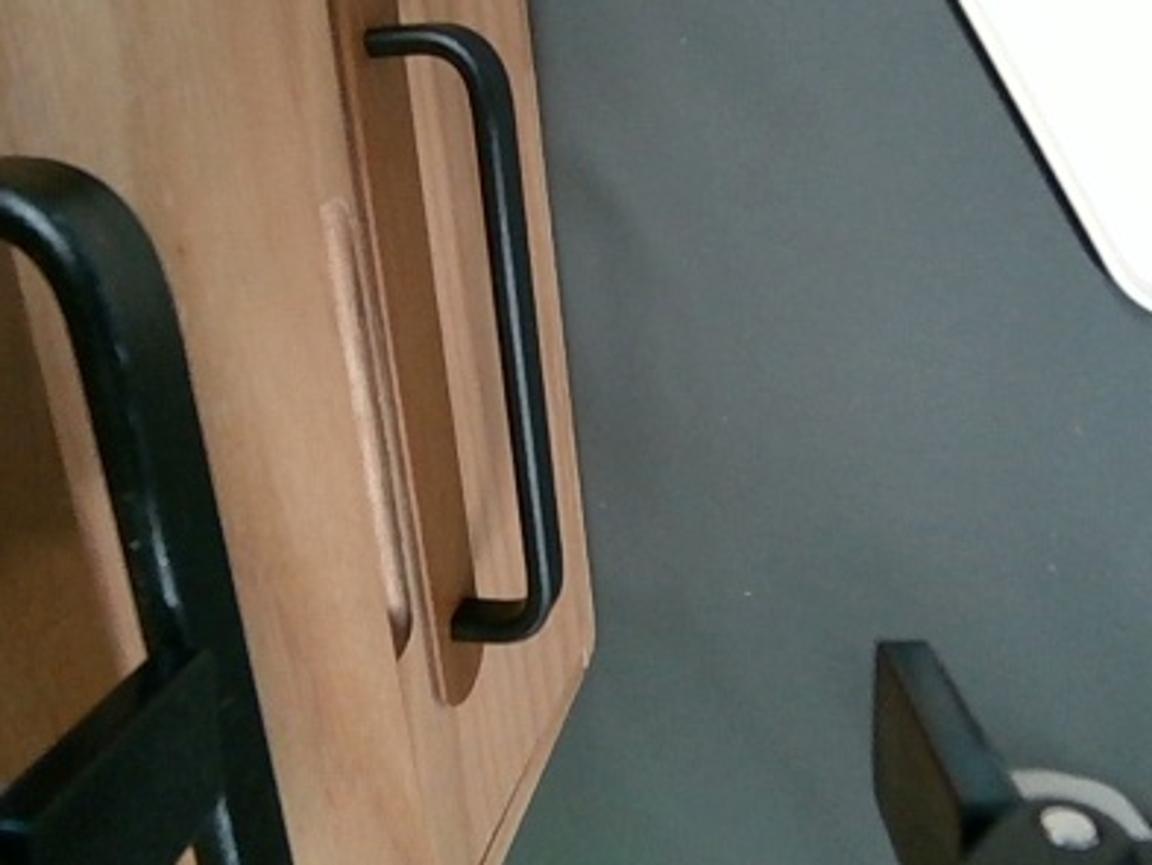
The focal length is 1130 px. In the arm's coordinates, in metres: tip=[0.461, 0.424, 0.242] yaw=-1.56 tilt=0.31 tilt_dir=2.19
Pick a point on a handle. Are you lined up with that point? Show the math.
Handle: pixel (485, 620)
Going straight down, the gripper lands at: (767, 205)
Offset right in the picture: about -0.061 m
Offset up in the picture: about -0.089 m
Picture right, in the arm's axes = (cos(yaw), sin(yaw)) = (cos(-1.56), sin(-1.56)) = (0.011, -1.000)
Picture up, in the arm's axes = (-sin(yaw), cos(yaw)) = (1.000, 0.011)
Move = offset right * picture right + offset up * picture up = -0.061 * (0.011, -1.000) + (-0.089) * (1.000, 0.011) = (-0.090, 0.060) m
Target = tip + move = (0.461, 0.424) + (-0.090, 0.060) = (0.371, 0.484) m
Length of the move = sqrt((-0.090)^2 + 0.060^2) = 0.108 m
Lined up (within 0.02 m)? 0.108 >= 0.02, so no
